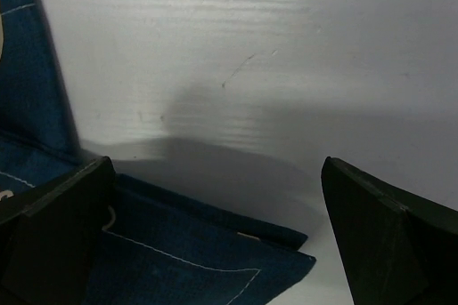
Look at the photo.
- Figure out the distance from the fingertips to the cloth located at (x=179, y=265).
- About 5.0 centimeters straight-line.
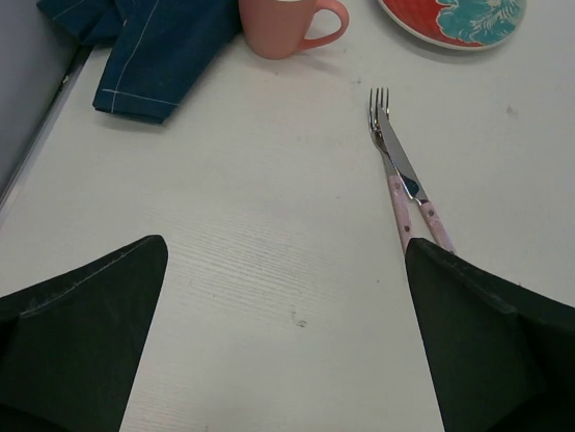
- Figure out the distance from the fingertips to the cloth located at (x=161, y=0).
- About 38.0 centimeters straight-line.
